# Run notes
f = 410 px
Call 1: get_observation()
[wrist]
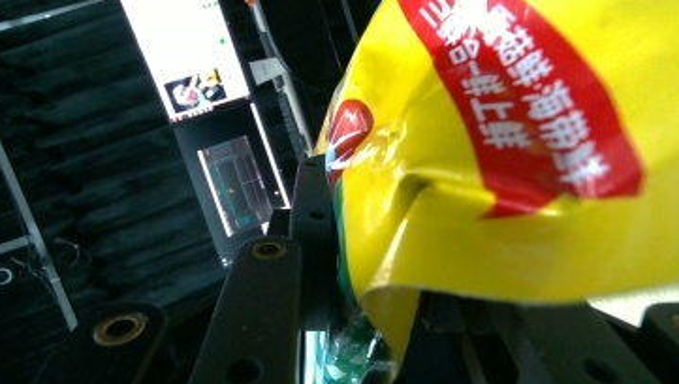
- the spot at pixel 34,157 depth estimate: 2.10 m
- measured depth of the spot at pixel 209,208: 1.78 m
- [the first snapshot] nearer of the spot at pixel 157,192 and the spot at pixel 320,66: the spot at pixel 320,66
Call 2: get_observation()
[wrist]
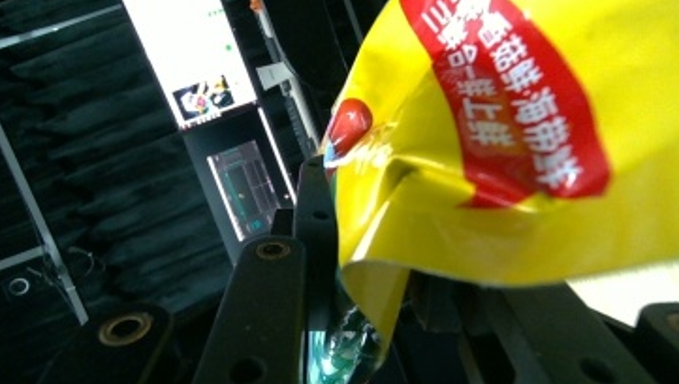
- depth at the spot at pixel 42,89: 2.10 m
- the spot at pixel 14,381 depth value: 2.23 m
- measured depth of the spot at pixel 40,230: 2.14 m
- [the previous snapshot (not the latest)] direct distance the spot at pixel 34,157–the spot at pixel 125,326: 2.56 m
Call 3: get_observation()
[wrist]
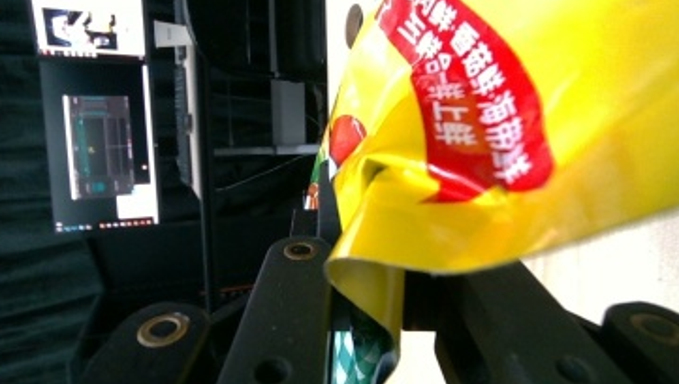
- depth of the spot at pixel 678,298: 0.19 m
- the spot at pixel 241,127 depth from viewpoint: 2.00 m
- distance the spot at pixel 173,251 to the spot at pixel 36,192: 0.73 m
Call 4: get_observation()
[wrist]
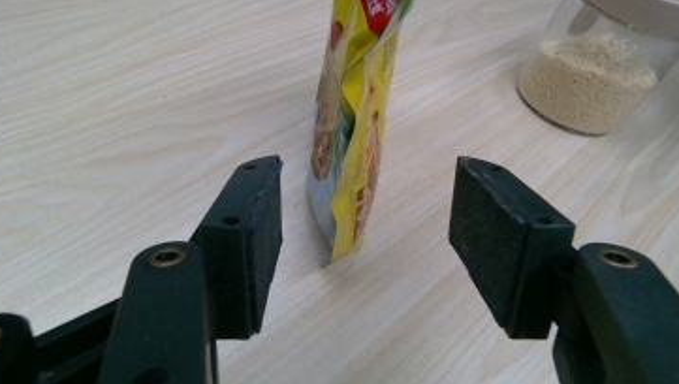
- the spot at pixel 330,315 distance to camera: 0.17 m
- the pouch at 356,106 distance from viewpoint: 0.11 m
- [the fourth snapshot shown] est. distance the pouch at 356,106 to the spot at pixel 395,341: 0.10 m
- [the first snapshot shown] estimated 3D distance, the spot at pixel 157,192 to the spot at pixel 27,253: 0.75 m
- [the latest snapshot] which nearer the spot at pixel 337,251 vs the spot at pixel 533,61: the spot at pixel 337,251
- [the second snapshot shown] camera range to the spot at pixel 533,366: 0.06 m
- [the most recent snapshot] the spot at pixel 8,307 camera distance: 0.15 m
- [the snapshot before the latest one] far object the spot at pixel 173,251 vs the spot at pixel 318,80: the spot at pixel 173,251
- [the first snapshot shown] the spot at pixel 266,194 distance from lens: 1.75 m
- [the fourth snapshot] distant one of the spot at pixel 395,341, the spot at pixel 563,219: the spot at pixel 395,341
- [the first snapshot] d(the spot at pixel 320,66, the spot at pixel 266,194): 0.79 m
